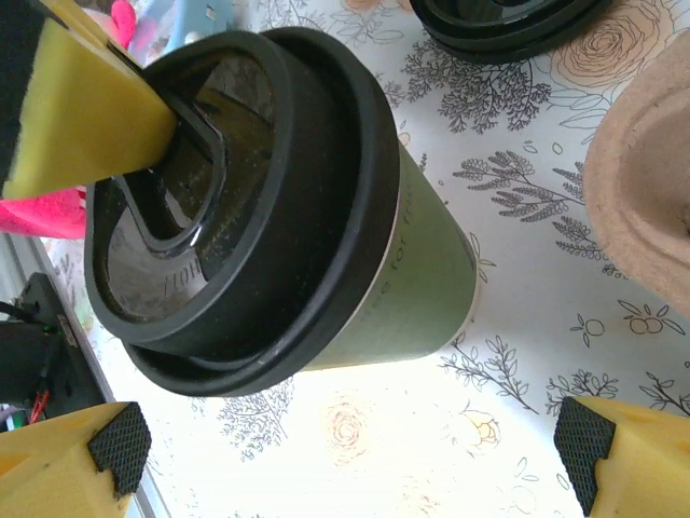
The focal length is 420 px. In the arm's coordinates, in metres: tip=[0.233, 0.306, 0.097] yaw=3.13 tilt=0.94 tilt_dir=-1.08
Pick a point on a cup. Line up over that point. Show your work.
Cup: at (410, 271)
Going straight down, the gripper lands at: (474, 413)
Error right in the picture ≈ 0.015 m, after correcting for the viewing angle (in raw pixels, the point is left of the landing spot)
Error up in the picture ≈ 0.033 m
Picture right, in the arm's axes = (cos(yaw), sin(yaw)) = (cos(3.13), sin(3.13)) = (-1.000, 0.012)
Picture up, in the arm's axes = (-sin(yaw), cos(yaw)) = (-0.012, -1.000)
Move = error right * picture right + error up * picture up = 0.015 * (-1.000, 0.012) + 0.033 * (-0.012, -1.000) = (-0.015, -0.033) m
Target = tip + move = (0.233, 0.306) + (-0.015, -0.033) = (0.218, 0.273) m
Length of the move = sqrt((-0.015)^2 + (-0.033)^2) = 0.036 m
Already lined up (within 0.02 m)? 0.036 >= 0.02, so no
